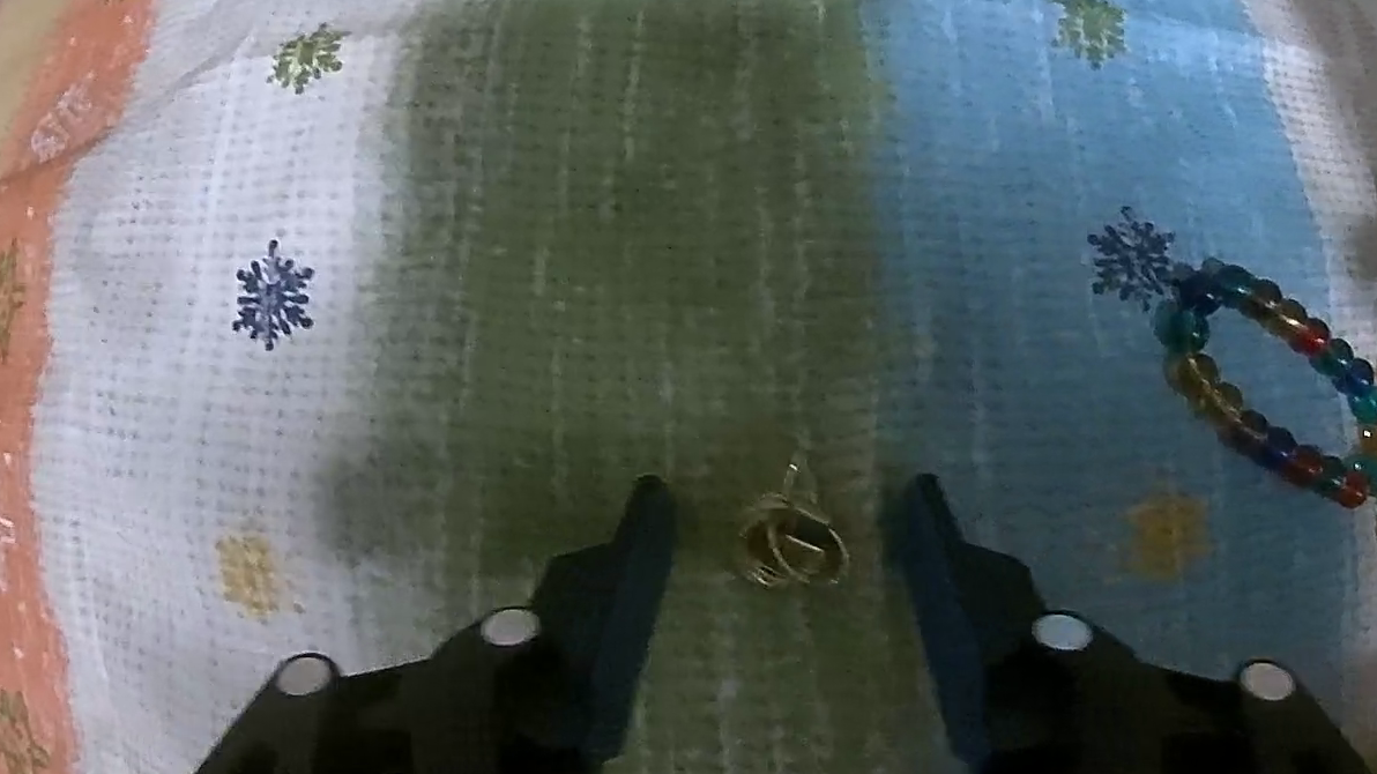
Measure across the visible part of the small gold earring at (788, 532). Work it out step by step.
Real span ≈ 1.6 cm
Endpoints: (741, 556), (823, 515)
Span in pixels = √((823 − 741)² + (556 − 515)²) = 92 px
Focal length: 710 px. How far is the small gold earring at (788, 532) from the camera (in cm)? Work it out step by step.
Distance = focal length × real span / span in pixels = 710 × 1.6 / 92 = 12.3 cm
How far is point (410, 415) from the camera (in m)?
0.119
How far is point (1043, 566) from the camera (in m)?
0.122
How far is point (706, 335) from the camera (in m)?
0.129
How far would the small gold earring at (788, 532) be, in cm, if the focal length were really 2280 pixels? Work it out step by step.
Distance = focal length × real span / span in pixels = 2280 × 1.6 / 92 = 39.7 cm
